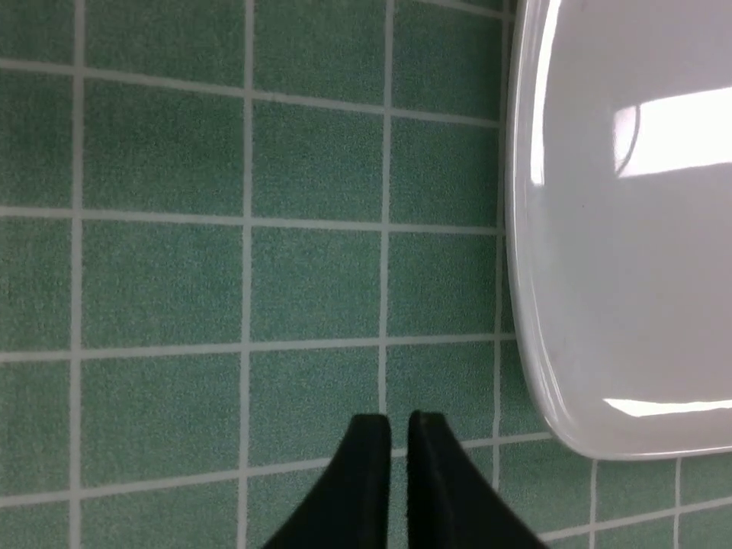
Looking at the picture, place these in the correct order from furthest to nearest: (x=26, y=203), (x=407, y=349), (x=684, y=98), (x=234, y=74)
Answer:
(x=684, y=98)
(x=407, y=349)
(x=234, y=74)
(x=26, y=203)

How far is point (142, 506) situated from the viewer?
0.201m

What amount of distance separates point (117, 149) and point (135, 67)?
0.024m

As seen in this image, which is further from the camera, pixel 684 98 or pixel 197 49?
pixel 684 98

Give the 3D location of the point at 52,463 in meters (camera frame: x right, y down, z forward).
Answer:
(-0.086, 0.052, 0.191)

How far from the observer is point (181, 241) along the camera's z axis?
8.04 inches

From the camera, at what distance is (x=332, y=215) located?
0.225 metres

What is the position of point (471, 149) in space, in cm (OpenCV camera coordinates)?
(3.8, -4.5, 24.7)

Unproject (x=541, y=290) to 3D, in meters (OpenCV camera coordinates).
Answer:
(0.064, 0.006, 0.252)

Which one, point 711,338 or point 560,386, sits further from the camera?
point 711,338

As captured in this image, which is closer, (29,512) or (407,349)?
(29,512)

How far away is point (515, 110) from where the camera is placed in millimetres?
230

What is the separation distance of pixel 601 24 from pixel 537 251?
90 millimetres

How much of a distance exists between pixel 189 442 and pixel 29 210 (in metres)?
0.080

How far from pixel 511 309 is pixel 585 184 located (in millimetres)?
56

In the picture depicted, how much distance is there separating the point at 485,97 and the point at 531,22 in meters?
0.029

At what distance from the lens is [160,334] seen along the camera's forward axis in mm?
202

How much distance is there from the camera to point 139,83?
19.9 centimetres

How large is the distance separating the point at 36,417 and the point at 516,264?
15.1 centimetres

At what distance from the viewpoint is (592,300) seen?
26.4 centimetres

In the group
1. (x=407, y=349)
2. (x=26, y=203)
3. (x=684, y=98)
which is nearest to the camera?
(x=26, y=203)

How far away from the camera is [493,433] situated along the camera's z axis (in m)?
0.254

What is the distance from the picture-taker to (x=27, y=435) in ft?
0.617
